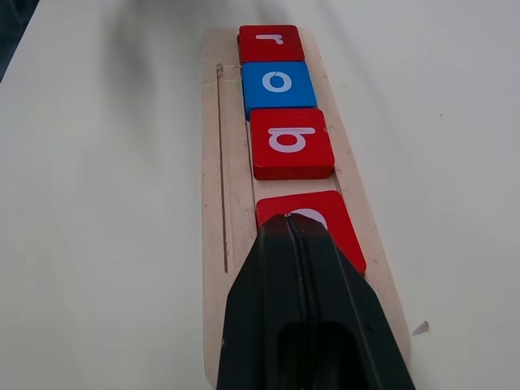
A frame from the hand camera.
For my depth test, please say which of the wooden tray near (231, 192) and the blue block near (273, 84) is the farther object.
The blue block
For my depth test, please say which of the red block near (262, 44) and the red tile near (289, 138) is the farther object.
The red block
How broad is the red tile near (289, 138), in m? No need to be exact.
0.03 m
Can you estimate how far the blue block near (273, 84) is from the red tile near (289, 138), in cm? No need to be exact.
3 cm
